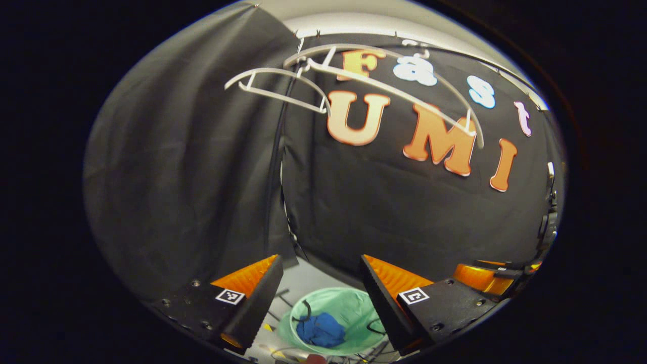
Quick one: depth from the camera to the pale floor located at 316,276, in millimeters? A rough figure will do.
910 millimetres

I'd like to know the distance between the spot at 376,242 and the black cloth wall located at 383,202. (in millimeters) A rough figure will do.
265 millimetres

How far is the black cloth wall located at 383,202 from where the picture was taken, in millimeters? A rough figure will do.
742 millimetres

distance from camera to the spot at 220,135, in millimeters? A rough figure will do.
530 millimetres

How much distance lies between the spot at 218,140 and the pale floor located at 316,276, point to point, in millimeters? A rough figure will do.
1040 millimetres

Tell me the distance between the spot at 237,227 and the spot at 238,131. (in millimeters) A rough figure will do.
542 millimetres

